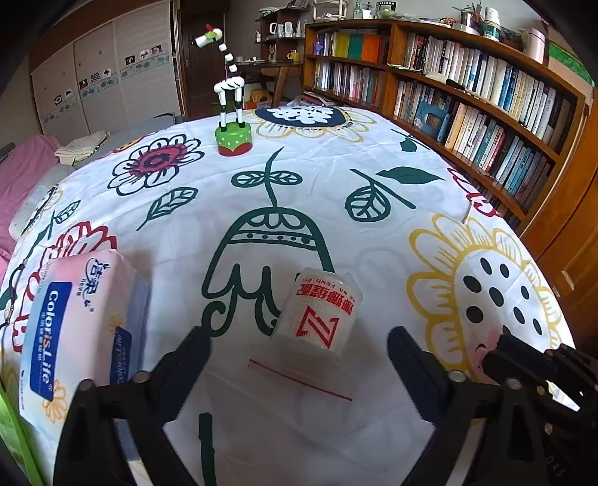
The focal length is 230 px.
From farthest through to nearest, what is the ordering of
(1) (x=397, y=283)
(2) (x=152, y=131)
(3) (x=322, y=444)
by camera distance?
1. (2) (x=152, y=131)
2. (1) (x=397, y=283)
3. (3) (x=322, y=444)

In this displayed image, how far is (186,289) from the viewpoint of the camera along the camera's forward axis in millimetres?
146

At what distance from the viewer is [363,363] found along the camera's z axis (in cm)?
12.5

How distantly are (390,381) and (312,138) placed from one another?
0.978ft

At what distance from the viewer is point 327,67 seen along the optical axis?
109.0 centimetres

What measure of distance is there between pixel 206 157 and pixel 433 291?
0.922 ft

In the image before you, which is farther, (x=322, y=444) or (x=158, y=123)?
(x=158, y=123)

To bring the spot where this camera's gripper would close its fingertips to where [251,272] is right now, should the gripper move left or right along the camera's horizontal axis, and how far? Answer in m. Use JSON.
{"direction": "left", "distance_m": 0.034}

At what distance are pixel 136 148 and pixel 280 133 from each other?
9.68 inches

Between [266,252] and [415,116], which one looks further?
[415,116]

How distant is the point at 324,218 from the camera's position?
192mm

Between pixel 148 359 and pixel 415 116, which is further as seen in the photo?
pixel 415 116

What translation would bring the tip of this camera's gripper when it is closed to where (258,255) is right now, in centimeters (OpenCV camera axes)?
(-3.1, -4.0, 3.5)

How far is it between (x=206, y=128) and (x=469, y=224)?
1.304ft

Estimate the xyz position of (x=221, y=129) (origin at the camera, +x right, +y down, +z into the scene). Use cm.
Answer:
(-9.4, -15.8, 22.8)

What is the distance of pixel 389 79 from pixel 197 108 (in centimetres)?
321.5

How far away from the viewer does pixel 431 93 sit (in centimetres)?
64.9

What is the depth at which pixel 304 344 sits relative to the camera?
9.7cm

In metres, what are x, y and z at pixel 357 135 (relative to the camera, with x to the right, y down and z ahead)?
(0.088, -0.197, 0.308)

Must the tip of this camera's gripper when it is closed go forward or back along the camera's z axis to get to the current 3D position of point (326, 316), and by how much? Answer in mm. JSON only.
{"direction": "back", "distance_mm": 26}

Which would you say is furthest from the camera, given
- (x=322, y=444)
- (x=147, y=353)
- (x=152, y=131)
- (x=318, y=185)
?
(x=152, y=131)

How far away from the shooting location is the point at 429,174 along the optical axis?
26.1 cm

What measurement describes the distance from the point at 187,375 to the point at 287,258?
0.353 feet

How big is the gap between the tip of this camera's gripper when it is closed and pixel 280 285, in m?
0.033

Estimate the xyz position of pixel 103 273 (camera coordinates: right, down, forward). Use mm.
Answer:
(-113, 6, 96)

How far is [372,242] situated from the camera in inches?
7.10

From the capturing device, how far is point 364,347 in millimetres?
131
